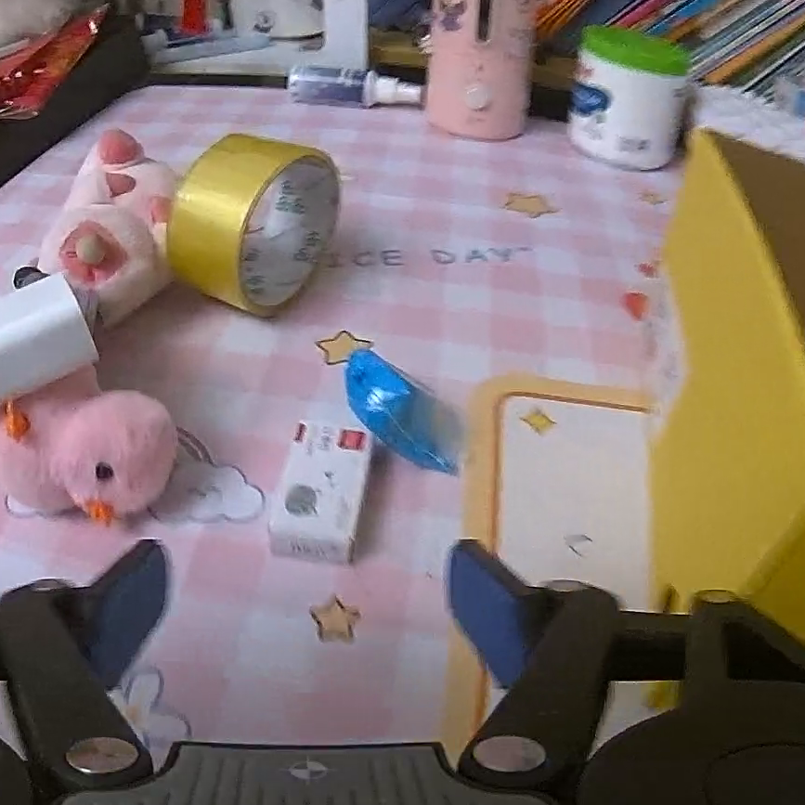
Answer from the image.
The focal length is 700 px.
> Would denying that the gold tape roll is to the left of the pink plush chick be a mistake?
No
> To swap the pink plush chick and the gold tape roll, which way should someone at the camera slide the pink plush chick, left or right?
Right
